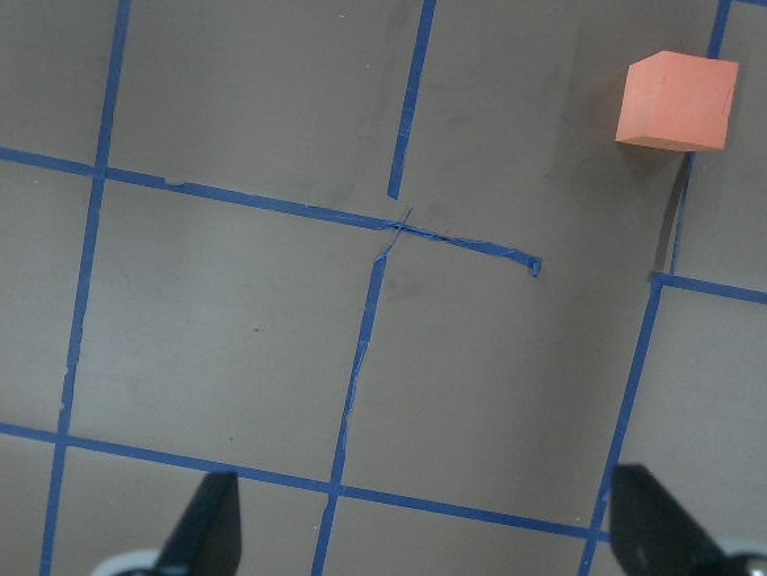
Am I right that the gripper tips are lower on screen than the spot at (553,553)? no
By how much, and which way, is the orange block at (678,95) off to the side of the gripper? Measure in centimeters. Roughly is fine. 21 right
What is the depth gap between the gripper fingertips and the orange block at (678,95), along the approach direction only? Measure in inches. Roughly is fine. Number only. 12
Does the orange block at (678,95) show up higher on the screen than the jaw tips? yes
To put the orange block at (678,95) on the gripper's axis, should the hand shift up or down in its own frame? up
